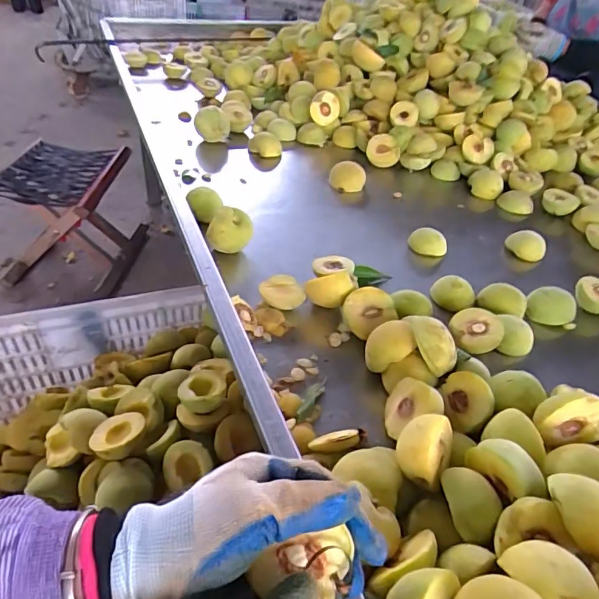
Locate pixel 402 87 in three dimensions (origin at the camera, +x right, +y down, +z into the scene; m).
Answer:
(0.198, -0.407, 0.911)

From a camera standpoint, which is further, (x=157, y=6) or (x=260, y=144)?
(x=157, y=6)

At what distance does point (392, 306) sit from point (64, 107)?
1.773 metres

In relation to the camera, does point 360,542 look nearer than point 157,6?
Yes

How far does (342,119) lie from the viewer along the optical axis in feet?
2.938

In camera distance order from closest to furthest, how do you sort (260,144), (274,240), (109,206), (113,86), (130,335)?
(274,240) → (130,335) → (260,144) → (109,206) → (113,86)

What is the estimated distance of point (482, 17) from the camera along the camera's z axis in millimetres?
945

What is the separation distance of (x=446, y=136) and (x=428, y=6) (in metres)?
0.331

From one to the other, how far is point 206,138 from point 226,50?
1.491ft

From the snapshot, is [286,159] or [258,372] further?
[286,159]

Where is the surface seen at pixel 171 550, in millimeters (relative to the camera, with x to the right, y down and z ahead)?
(-60, 118, 220)

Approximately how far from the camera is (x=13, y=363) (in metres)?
0.662

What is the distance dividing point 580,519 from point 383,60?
0.874 m

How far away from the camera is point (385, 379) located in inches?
18.19

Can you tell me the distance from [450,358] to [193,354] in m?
0.347

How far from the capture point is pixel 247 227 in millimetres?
574

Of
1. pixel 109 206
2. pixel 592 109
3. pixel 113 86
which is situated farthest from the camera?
pixel 113 86

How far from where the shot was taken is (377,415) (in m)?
0.448

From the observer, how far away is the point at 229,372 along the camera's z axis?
1.960 ft

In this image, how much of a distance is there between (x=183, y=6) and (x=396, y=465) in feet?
6.093

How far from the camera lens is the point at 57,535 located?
9.13 inches

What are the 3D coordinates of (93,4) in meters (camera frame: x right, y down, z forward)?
(-0.713, -1.019, 1.656)

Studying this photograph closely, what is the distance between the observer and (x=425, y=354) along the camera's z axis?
0.440 m
